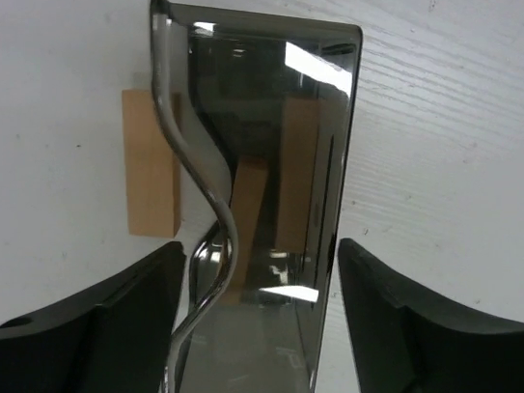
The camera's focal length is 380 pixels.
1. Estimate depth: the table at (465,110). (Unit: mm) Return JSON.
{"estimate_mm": 194}
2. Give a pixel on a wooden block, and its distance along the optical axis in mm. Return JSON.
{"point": [150, 162], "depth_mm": 190}
